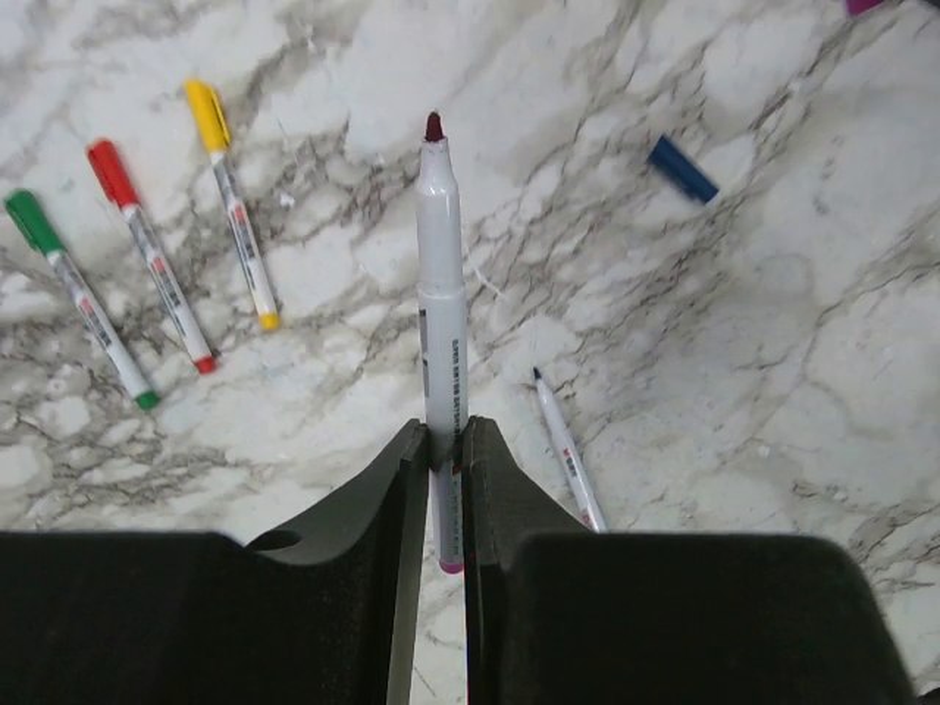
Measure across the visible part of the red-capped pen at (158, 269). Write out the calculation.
Physical size ≈ 14.0 cm
Edges: (95, 142), (209, 370)
Apparent size = √((209 − 95)² + (370 − 142)²) = 255 px
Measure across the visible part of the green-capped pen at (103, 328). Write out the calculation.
Physical size ≈ 14.0 cm
Edges: (13, 193), (154, 404)
Apparent size = √((154 − 13)² + (404 − 193)²) = 254 px
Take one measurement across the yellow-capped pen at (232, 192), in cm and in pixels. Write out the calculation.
Physical size ≈ 14.0 cm
Edges: (197, 81), (276, 327)
Apparent size = √((276 − 197)² + (327 − 81)²) = 258 px
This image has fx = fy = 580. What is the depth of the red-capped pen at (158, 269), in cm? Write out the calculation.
Depth = focal length × physical size ÷ apparent size = 580 × 14.0 ÷ 255 = 31.8 cm
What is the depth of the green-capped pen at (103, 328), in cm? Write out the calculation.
Depth = focal length × physical size ÷ apparent size = 580 × 14.0 ÷ 254 = 32.0 cm
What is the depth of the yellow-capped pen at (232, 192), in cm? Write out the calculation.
Depth = focal length × physical size ÷ apparent size = 580 × 14.0 ÷ 258 = 31.5 cm
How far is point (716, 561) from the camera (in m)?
0.033
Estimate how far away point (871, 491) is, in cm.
29.8
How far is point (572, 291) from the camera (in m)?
0.307
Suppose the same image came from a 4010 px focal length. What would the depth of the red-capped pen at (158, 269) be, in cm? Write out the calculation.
Depth = focal length × physical size ÷ apparent size = 4010 × 14.0 ÷ 255 = 220.2 cm
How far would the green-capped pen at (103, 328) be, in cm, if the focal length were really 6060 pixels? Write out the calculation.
Depth = focal length × physical size ÷ apparent size = 6060 × 14.0 ÷ 254 = 334.0 cm
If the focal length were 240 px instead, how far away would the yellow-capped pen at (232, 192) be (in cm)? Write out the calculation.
Depth = focal length × physical size ÷ apparent size = 240 × 14.0 ÷ 258 = 13.0 cm
